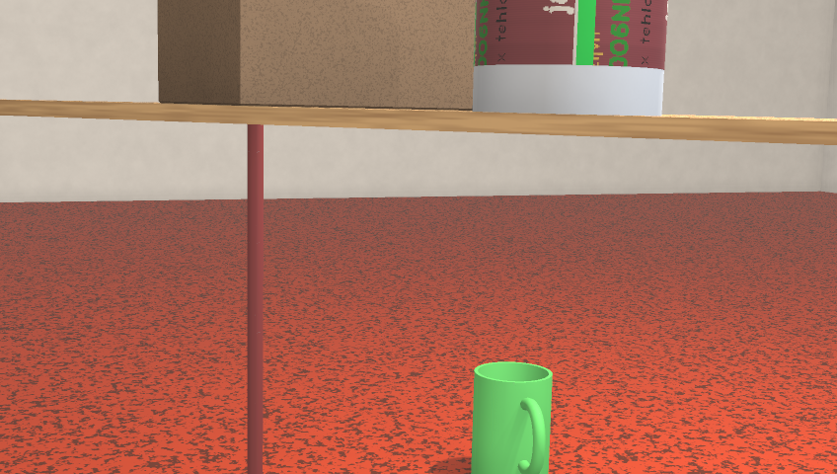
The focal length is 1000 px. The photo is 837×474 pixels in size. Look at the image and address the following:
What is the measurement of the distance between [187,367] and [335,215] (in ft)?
5.407

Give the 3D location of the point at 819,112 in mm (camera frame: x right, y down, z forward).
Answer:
(1639, -510, 4077)

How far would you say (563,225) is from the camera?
106.41 inches

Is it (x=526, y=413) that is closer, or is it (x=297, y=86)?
(x=297, y=86)

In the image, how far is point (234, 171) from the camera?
10.513 feet

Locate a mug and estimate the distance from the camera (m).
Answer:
(511, 419), 0.810 m

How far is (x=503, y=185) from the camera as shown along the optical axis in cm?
357.6

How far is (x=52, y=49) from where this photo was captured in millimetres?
2954

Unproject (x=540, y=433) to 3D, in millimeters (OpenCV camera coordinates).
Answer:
(95, 153, 778)

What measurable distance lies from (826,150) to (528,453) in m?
3.682

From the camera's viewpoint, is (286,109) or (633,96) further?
(286,109)

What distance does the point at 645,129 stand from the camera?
0.282 meters

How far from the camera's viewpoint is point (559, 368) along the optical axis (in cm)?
121.3

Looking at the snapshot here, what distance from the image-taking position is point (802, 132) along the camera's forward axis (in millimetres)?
263

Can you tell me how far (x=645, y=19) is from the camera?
0.311 meters

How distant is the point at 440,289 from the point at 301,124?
1391mm

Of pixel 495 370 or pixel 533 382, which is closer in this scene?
pixel 533 382

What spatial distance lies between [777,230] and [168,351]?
194.5 cm
